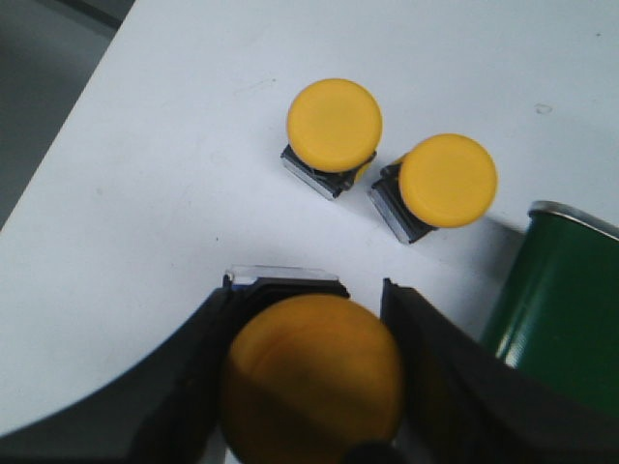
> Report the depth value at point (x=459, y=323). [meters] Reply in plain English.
Along the camera's viewing axis, point (x=459, y=323) is 0.252 m out.
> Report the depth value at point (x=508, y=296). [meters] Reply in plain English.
Along the camera's viewing axis, point (x=508, y=296) is 0.193 m out.
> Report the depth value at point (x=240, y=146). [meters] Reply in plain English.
Along the camera's viewing axis, point (x=240, y=146) is 0.261 m out.
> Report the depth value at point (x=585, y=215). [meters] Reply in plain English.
Along the camera's viewing axis, point (x=585, y=215) is 0.189 m out.
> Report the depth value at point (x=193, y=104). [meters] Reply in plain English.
Along the camera's viewing axis, point (x=193, y=104) is 0.263 m out.
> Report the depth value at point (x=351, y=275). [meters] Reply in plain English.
Along the camera's viewing axis, point (x=351, y=275) is 0.255 m out.
